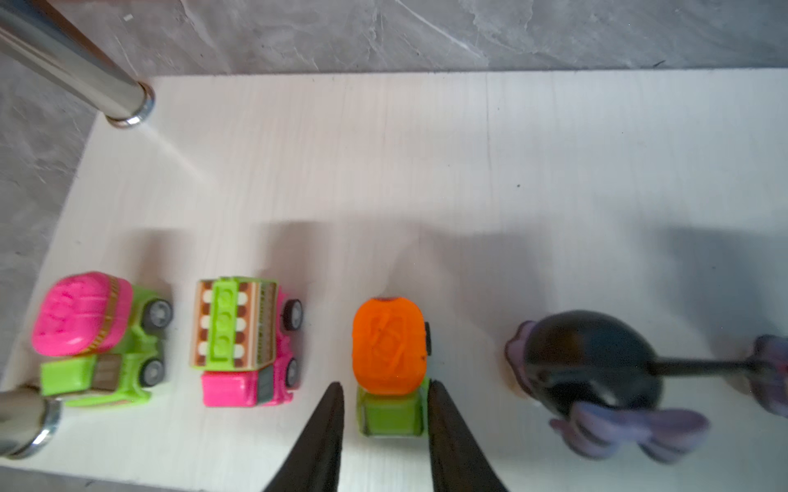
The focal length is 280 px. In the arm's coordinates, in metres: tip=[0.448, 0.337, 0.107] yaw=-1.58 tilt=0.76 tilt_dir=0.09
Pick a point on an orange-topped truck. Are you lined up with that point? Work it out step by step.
Orange-topped truck: at (390, 344)
Going straight down, the gripper lands at: (387, 397)
Error right in the image ≈ 0.001 m
Error up in the image ≈ 0.017 m
Image right, in the arm's axes = (cos(yaw), sin(yaw)) = (cos(-1.58), sin(-1.58)) = (-0.009, -1.000)
Image up, in the arm's axes = (-sin(yaw), cos(yaw)) = (1.000, -0.009)
Move = error right * image right + error up * image up = 0.001 * (-0.009, -1.000) + 0.017 * (1.000, -0.009) = (0.017, -0.001) m
Target = tip + move = (0.448, 0.337) + (0.017, -0.001) = (0.465, 0.336) m
Distance to move = sqrt(0.017^2 + (-0.001)^2) = 0.017 m
Lined up (within 0.02 m)? 0.017 < 0.02, so yes
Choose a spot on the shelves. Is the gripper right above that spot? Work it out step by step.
Shelves: at (427, 170)
Going straight down, the gripper lands at: (387, 397)
Error right in the image ≈ 0.018 m
Error up in the image ≈ 0.094 m
Image right, in the arm's axes = (cos(yaw), sin(yaw)) = (cos(-1.58), sin(-1.58)) = (-0.009, -1.000)
Image up, in the arm's axes = (-sin(yaw), cos(yaw)) = (1.000, -0.009)
Move = error right * image right + error up * image up = 0.018 * (-0.009, -1.000) + 0.094 * (1.000, -0.009) = (0.094, -0.019) m
Target = tip + move = (0.448, 0.337) + (0.094, -0.019) = (0.542, 0.318) m
Distance to move = sqrt(0.094^2 + (-0.019)^2) = 0.096 m
Lined up (within 0.02 m)? 0.096 >= 0.02, so no
